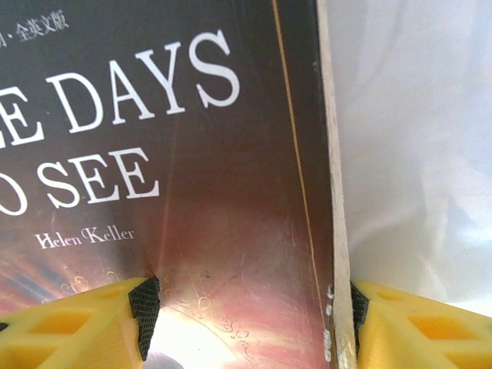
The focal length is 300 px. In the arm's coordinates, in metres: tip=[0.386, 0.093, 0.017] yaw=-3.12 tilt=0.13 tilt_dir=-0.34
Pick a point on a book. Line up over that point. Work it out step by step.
Book: at (200, 169)
Spot straight below the gripper: (248, 292)
Gap right in the image ~ -0.011 m
Gap up in the image ~ 0.043 m
Image right, in the arm's axes = (cos(yaw), sin(yaw)) = (cos(-3.12), sin(-3.12)) = (-1.000, -0.022)
Image up, in the arm's axes = (-sin(yaw), cos(yaw)) = (0.022, -1.000)
Move = gap right * image right + gap up * image up = -0.011 * (-1.000, -0.022) + 0.043 * (0.022, -1.000) = (0.012, -0.043) m
New position = tip + move = (0.386, 0.093) + (0.012, -0.043) = (0.398, 0.050) m
Distance to move = sqrt(0.012**2 + (-0.043)**2) = 0.045 m
Already lined up (within 0.02 m)? 0.045 >= 0.02, so no
